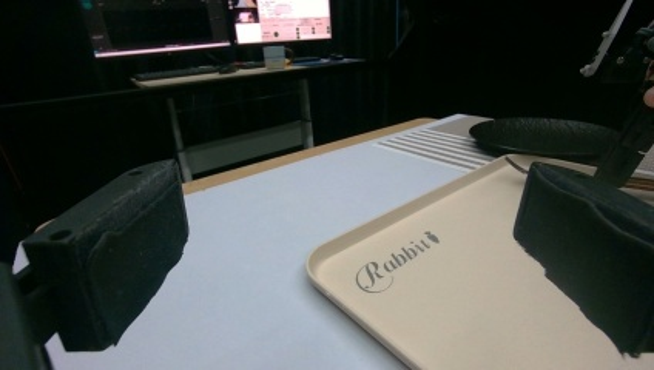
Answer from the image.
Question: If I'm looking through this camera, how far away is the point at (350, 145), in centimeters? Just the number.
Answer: 62.2

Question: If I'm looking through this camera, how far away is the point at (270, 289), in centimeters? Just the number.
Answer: 27.0

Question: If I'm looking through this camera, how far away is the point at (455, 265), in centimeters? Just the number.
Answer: 27.7

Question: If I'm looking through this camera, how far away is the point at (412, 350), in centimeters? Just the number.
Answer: 20.6

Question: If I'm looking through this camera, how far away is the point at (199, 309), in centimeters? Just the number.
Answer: 25.3

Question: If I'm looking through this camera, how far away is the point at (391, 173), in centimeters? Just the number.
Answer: 48.1

